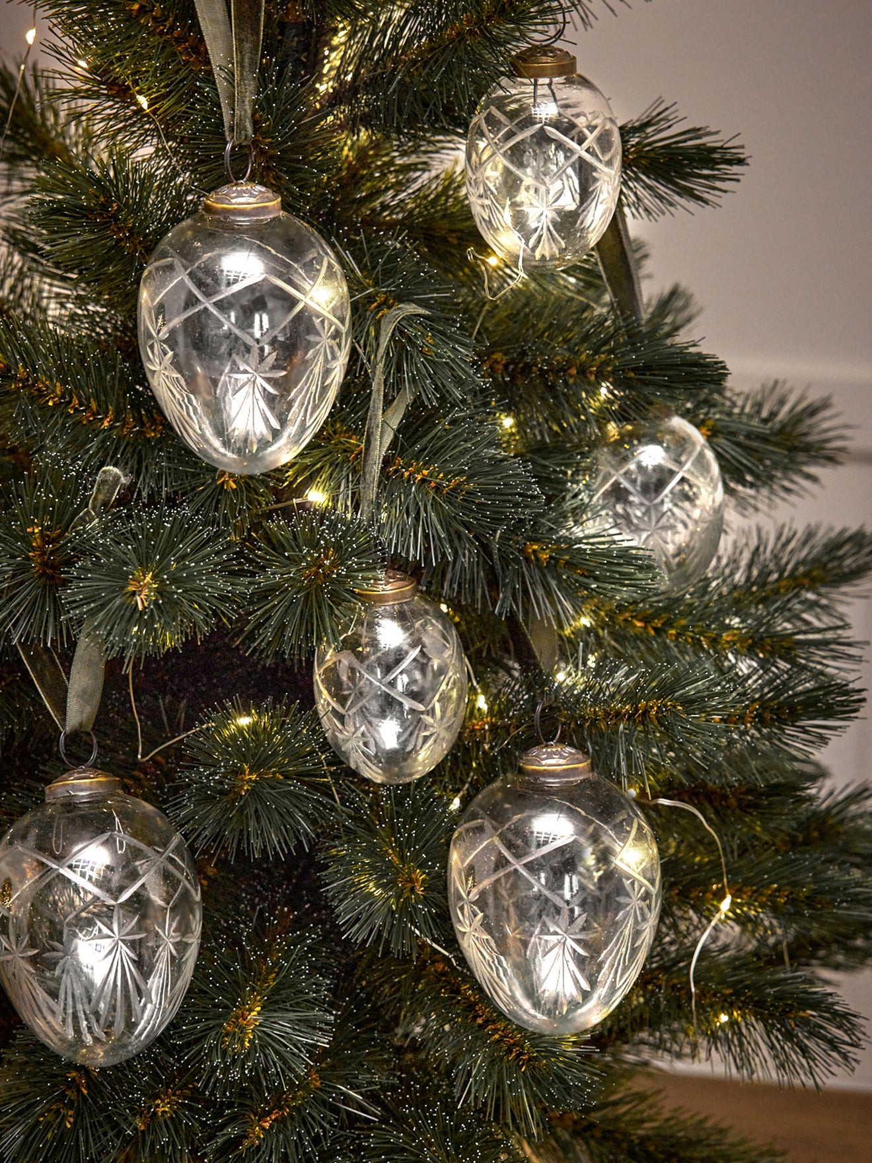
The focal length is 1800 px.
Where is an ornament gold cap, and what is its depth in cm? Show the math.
Location: (243, 203)
Endpoints: (203, 203), (281, 203)
Apparent span = 281 − 203 = 78 px
Actual span ≈ 2.7 cm
Depth = focal length × actual span ÷ apparent span = 1800 × 2.7 ÷ 78 = 62.3 cm
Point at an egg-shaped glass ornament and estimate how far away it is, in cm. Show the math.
Location: (243, 330)
Endpoints: (241, 182), (250, 472)
Apparent span = √((250 − 241)² + (472 − 182)²) = 290 px
Actual span ≈ 10.2 cm
Depth = focal length × actual span ÷ apparent span = 1800 × 10.2 ÷ 290 = 63.3 cm
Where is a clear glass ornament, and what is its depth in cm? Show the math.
Location: (555, 891)
Endpoints: (547, 745), (559, 1033)
Apparent span = √((559 − 547)² + (1033 − 745)²) = 288 px
Actual span ≈ 10.8 cm
Depth = focal length × actual span ÷ apparent span = 1800 × 10.8 ÷ 288 = 67.5 cm
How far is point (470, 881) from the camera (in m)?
0.676
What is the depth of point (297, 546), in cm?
67.4
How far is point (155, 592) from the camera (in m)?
0.644
